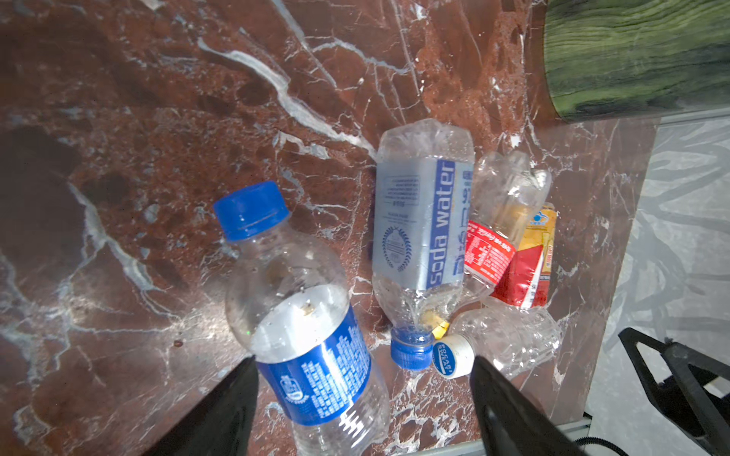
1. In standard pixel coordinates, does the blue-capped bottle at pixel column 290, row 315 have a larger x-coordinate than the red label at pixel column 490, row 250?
no
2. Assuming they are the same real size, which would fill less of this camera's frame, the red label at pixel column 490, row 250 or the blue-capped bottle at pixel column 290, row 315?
the red label
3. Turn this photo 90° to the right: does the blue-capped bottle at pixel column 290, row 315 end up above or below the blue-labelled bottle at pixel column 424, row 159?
above
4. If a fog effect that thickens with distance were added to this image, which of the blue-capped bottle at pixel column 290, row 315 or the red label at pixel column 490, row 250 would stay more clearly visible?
the blue-capped bottle
